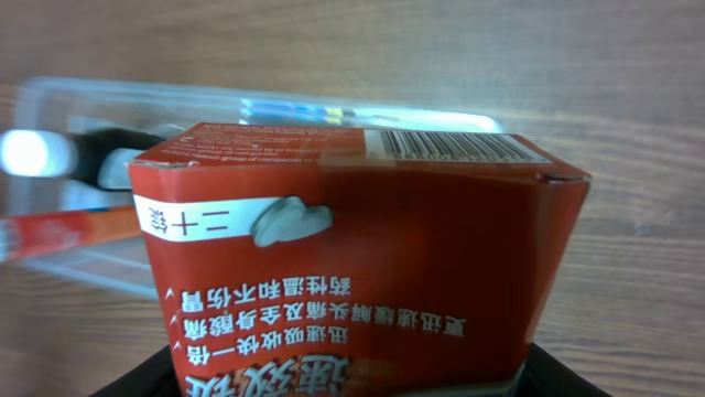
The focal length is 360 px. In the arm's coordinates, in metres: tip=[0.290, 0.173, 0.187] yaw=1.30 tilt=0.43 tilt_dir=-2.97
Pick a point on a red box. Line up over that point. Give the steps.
Red box: pixel (353, 265)
Going straight down, the gripper lands at: (348, 328)
Offset right in the picture ≈ 0.008 m
Offset up in the picture ≈ 0.025 m
Picture right, in the arm's axes = (cos(yaw), sin(yaw)) = (cos(1.30), sin(1.30)) = (0.267, 0.964)
Picture up, in the arm's axes = (-sin(yaw), cos(yaw)) = (-0.964, 0.267)
Move = offset right × picture right + offset up × picture up = 0.008 × (0.267, 0.964) + 0.025 × (-0.964, 0.267) = (-0.022, 0.014) m
Goal = tip + move = (0.290, 0.173) + (-0.022, 0.014) = (0.268, 0.187) m
Length of the move = √((-0.022)² + 0.014²) = 0.026 m
Lined up to begin with (within 0.02 m)? 0.026 ≥ 0.02, so no
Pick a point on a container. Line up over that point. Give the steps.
Container: pixel (66, 99)
Going straight down, the gripper lands at: (348, 328)
Offset right in the picture ≈ -0.332 m
Offset up in the picture ≈ 0.118 m
Picture right, in the arm's axes = (cos(yaw), sin(yaw)) = (cos(1.30), sin(1.30)) = (0.267, 0.964)
Picture up, in the arm's axes = (-sin(yaw), cos(yaw)) = (-0.964, 0.267)
Move = offset right × picture right + offset up × picture up = -0.332 × (0.267, 0.964) + 0.118 × (-0.964, 0.267) = (-0.202, -0.289) m
Goal = tip + move = (0.290, 0.173) + (-0.202, -0.289) = (0.088, -0.116) m
Length of the move = √((-0.202)² + (-0.289)²) = 0.353 m
Lined up to begin with (within 0.02 m)? 0.353 ≥ 0.02, so no
